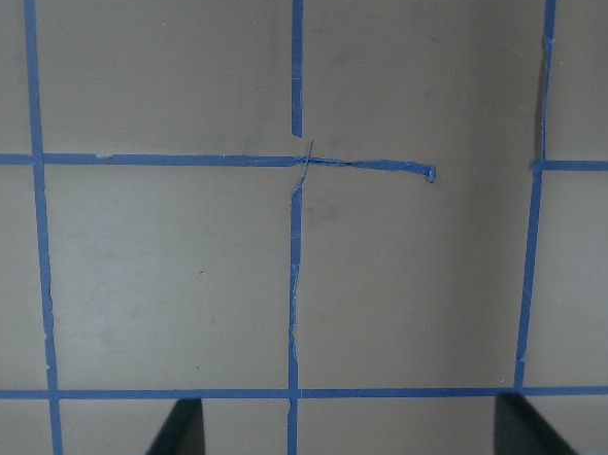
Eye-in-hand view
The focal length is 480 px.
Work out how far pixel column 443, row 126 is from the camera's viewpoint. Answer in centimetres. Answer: 45.8cm
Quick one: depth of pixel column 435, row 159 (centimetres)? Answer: 46.2cm
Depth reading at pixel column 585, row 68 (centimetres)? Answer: 45.4cm
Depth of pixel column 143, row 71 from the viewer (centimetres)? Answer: 44.4cm
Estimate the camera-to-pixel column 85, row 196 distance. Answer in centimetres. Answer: 45.8cm
